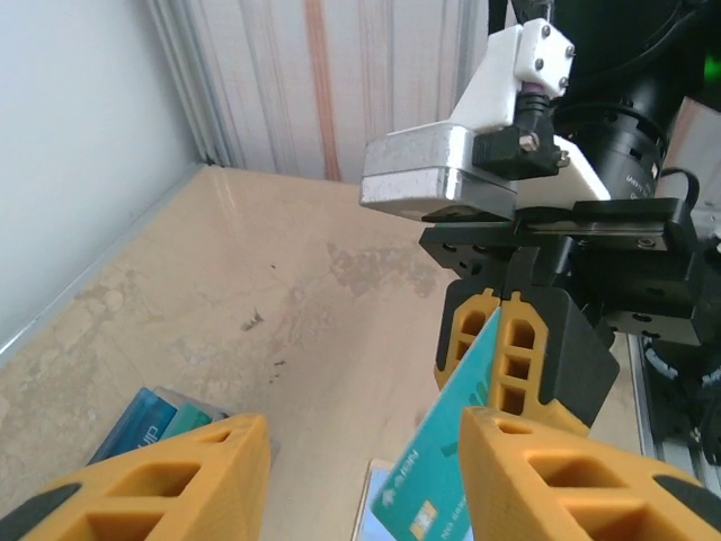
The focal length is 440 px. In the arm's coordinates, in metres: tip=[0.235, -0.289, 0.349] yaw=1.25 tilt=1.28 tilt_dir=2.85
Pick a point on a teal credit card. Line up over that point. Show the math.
Teal credit card: at (419, 504)
Where the gripper would land: (372, 509)
Offset right in the picture ≈ 0.015 m
Offset up in the picture ≈ 0.005 m
Picture right, in the arm's axes = (cos(yaw), sin(yaw)) = (cos(1.25), sin(1.25)) = (0.315, 0.949)
Picture up, in the arm's axes = (-sin(yaw), cos(yaw)) = (-0.949, 0.315)
Move = offset right × picture right + offset up × picture up = 0.015 × (0.315, 0.949) + 0.005 × (-0.949, 0.315) = (0.000, 0.016) m
Target = tip + move = (0.235, -0.289) + (0.000, 0.016) = (0.235, -0.273) m
Distance to move = √(0.000² + 0.016²) = 0.016 m
Lined up before the move (within 0.02 m)? 0.016 < 0.02, so yes
